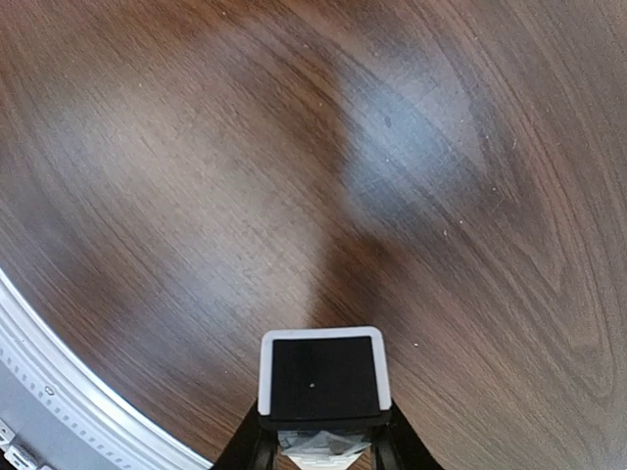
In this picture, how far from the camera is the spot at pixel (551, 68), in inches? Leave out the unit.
4.2

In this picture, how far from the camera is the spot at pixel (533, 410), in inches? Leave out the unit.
6.9

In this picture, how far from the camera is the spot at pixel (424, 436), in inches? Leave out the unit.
7.3

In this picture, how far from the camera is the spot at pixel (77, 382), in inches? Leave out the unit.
7.8

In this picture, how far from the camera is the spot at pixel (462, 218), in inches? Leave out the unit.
5.3

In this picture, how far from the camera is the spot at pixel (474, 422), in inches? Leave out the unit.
7.0

